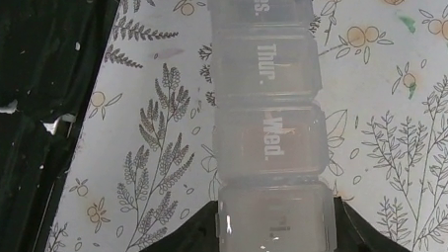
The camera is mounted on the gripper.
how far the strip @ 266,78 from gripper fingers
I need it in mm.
50
